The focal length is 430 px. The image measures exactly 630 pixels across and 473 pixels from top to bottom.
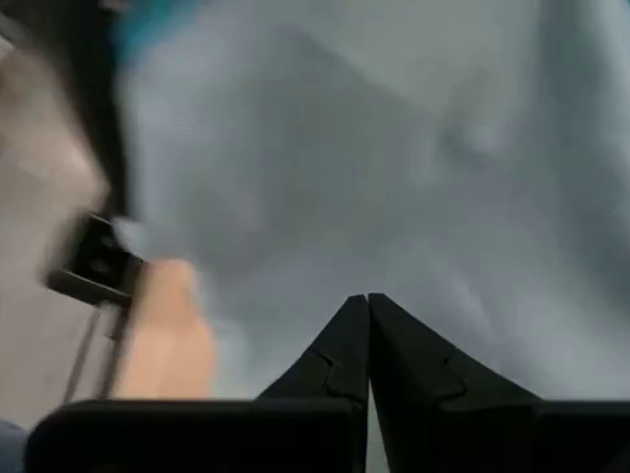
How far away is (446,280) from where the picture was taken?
152mm

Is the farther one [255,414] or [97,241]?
[97,241]

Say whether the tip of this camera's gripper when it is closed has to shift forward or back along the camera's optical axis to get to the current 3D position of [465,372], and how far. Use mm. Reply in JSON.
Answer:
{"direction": "back", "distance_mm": 44}

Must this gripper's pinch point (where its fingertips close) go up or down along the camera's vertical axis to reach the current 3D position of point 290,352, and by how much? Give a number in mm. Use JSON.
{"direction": "down", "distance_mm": 27}

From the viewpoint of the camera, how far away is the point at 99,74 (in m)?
0.093

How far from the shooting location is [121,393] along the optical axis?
24.1 cm

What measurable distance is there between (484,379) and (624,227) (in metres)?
0.094

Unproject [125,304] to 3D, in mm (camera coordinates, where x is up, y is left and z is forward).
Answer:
(-44, 122, 274)

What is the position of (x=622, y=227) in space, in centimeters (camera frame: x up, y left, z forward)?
(0.3, -9.2, 12.4)

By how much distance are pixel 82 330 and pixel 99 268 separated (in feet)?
6.620

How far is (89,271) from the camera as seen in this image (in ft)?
0.843

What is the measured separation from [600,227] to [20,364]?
2665 mm

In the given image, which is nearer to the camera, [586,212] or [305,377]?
[305,377]

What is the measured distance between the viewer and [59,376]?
75.17 inches

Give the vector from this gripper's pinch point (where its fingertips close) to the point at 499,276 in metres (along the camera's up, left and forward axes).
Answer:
(0.006, -0.051, 0.035)

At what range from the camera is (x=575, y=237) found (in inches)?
5.27

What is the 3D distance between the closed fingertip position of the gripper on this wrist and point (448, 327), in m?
0.052

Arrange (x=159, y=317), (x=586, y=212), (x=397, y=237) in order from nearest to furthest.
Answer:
(x=586, y=212), (x=397, y=237), (x=159, y=317)

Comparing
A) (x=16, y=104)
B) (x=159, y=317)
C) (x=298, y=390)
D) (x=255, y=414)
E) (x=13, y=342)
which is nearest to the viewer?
(x=255, y=414)

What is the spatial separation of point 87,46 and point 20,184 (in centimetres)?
429.8

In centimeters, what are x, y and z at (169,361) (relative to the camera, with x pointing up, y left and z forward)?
(-6.8, 7.8, 23.0)

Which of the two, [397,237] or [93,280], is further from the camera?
[93,280]

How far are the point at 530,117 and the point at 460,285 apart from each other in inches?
2.68

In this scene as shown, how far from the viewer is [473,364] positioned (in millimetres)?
68

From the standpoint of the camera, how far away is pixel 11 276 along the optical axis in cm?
278.9

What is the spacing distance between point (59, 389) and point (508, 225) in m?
2.188

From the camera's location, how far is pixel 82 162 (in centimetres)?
309.8
